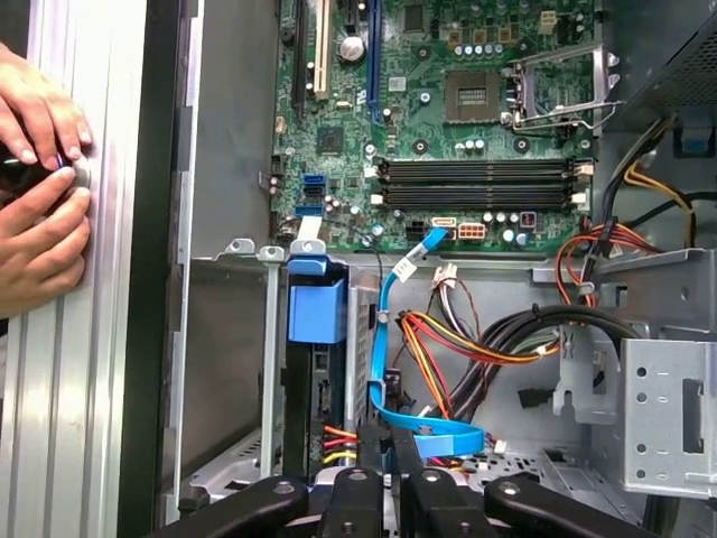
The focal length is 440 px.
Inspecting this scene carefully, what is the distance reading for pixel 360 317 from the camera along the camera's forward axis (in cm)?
22.7

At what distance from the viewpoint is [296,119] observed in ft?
1.179

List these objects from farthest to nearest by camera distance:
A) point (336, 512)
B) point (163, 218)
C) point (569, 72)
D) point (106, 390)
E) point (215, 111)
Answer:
point (106, 390) → point (569, 72) → point (215, 111) → point (163, 218) → point (336, 512)

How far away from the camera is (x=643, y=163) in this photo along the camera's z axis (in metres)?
0.316

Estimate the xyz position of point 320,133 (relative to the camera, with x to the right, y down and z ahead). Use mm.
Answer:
(-30, -113, 355)

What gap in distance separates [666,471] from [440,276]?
18.6cm

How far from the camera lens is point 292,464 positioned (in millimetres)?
208

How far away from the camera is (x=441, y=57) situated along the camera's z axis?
34.1cm

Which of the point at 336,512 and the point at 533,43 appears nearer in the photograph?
the point at 336,512

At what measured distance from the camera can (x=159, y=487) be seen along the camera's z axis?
20.2 centimetres

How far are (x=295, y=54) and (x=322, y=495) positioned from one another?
0.342 metres

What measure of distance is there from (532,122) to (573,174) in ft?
0.165

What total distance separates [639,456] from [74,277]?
1.447ft

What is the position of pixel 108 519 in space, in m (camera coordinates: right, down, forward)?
(-0.226, 0.220, 0.394)

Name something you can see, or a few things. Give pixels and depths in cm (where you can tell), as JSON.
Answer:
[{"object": "red-and-yellow power leads", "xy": [448, 337], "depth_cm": 27.4}, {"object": "light-blue data cable", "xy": [380, 348]}]

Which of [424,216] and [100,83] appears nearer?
[424,216]

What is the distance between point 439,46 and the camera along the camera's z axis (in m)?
0.342

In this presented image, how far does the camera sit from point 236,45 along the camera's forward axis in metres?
0.300
